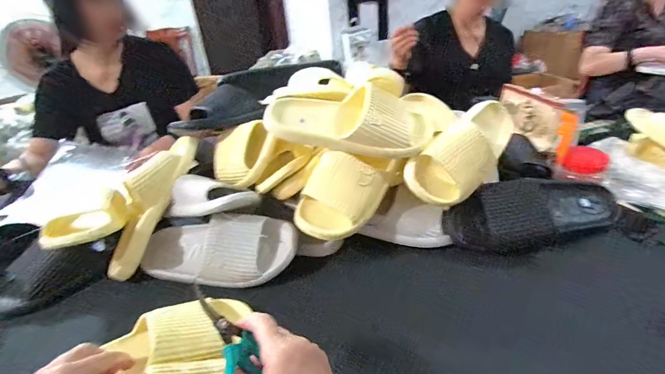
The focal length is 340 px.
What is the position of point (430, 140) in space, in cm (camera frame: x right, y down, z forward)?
(14.9, -7.1, 51.5)

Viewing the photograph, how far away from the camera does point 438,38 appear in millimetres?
1340

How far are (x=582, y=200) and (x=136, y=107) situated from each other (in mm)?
1226

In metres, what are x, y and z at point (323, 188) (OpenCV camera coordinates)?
(-0.015, 0.002, 0.540)

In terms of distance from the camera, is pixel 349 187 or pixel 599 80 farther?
pixel 599 80

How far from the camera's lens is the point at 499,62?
4.550 ft

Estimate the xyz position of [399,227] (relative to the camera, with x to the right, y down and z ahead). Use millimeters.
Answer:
(110, 66, 557)

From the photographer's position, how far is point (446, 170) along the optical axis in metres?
0.52

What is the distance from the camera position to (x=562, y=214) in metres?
0.56

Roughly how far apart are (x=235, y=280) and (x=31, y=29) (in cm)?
250.3

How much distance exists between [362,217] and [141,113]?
951mm

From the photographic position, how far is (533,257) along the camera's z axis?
0.56 m

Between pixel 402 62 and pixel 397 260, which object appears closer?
pixel 397 260

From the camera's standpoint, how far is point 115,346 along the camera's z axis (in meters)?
0.43

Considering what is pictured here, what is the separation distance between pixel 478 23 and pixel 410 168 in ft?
3.55

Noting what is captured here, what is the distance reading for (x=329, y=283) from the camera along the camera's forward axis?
57.4 centimetres

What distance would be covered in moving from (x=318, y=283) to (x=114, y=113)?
0.94 m

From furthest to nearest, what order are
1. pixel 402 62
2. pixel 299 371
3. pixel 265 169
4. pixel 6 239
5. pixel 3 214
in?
pixel 402 62
pixel 3 214
pixel 6 239
pixel 265 169
pixel 299 371

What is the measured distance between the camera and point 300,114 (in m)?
0.52

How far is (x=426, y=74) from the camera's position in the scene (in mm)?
1401

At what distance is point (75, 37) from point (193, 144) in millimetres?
656

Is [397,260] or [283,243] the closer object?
[283,243]

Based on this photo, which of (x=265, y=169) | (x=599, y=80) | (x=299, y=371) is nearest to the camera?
(x=299, y=371)
